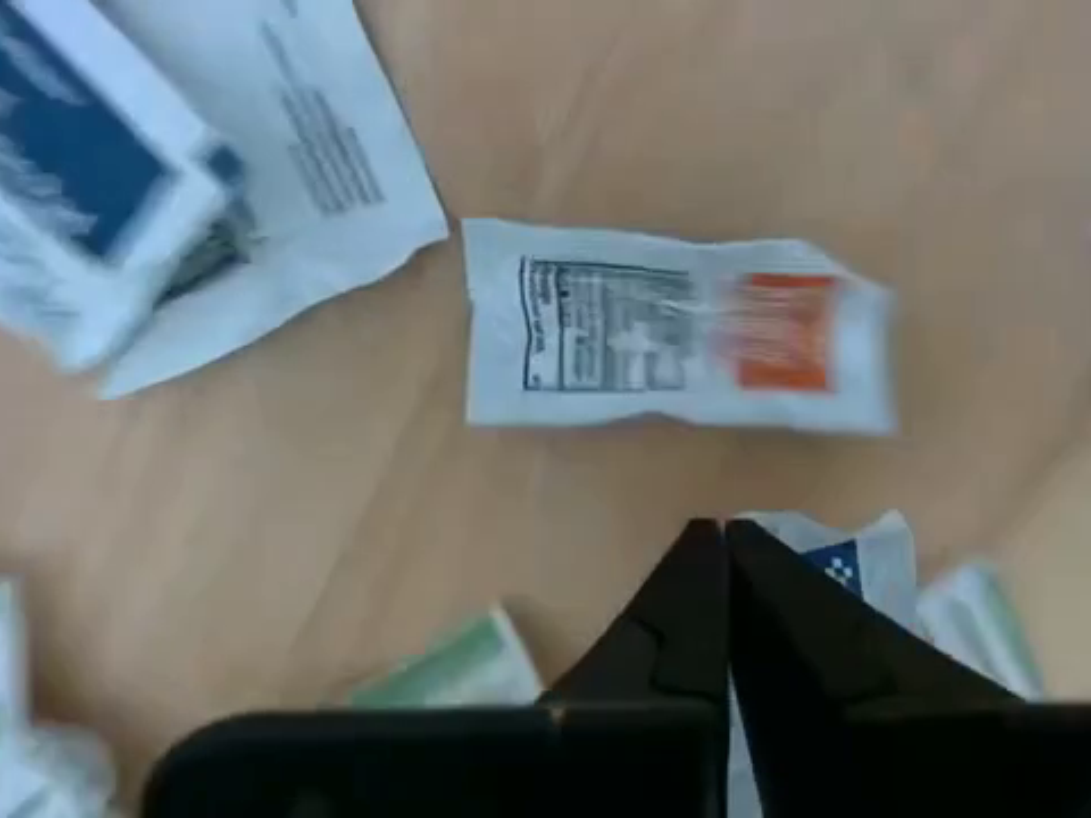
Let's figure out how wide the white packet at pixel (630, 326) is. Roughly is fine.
~3 cm
